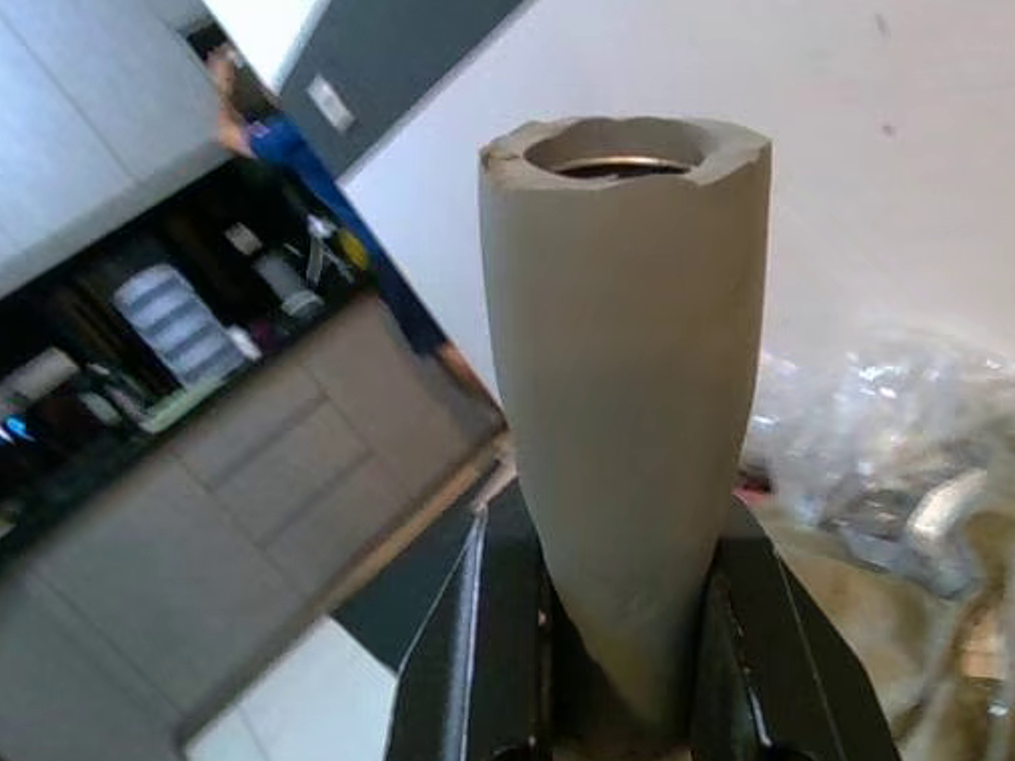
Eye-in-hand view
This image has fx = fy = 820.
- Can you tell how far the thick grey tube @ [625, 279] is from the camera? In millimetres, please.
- ~61 mm.
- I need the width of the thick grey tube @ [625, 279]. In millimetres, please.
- ~20 mm.
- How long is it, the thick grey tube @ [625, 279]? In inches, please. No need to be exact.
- ~2 in.
